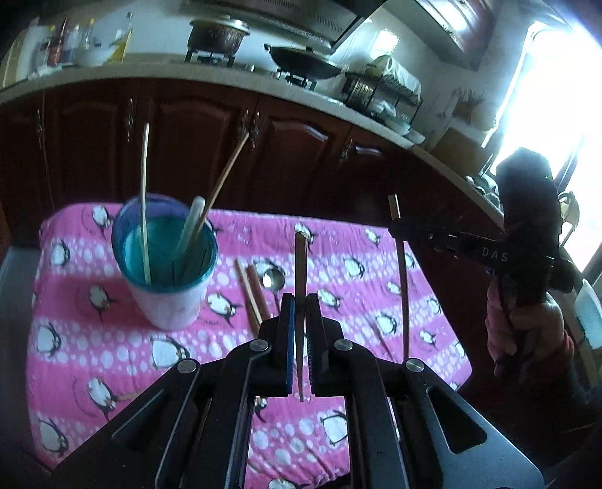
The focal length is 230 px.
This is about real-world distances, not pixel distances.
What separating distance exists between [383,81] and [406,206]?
2.482 feet

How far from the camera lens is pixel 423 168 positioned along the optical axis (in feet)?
3.100

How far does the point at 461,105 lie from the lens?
43.02 inches

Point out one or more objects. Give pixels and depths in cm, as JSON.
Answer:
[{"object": "pink penguin cloth", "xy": [113, 350], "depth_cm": 20.1}, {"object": "teal-rimmed cup", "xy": [166, 263], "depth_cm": 24.7}, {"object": "thin chopstick", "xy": [300, 271], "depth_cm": 12.5}, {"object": "spoon", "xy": [274, 280], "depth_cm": 39.5}]

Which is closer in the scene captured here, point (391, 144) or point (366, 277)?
point (366, 277)

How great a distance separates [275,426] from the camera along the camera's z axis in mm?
219

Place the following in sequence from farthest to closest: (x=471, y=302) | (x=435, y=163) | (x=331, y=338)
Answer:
(x=435, y=163) → (x=471, y=302) → (x=331, y=338)

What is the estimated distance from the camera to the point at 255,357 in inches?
2.90

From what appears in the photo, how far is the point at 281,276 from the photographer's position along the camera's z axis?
1.327 feet

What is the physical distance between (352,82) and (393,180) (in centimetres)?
67.9

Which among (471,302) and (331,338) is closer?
(331,338)

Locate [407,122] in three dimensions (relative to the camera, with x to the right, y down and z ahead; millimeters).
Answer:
(652, -737, 1132)

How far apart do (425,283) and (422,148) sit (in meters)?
1.301

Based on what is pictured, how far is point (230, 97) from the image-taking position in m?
0.606

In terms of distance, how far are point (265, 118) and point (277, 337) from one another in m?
0.787

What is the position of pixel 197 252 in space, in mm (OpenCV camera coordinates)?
(-120, 7, 259)

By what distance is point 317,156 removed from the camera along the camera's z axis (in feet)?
2.928

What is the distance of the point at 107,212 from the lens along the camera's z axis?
28.9 centimetres
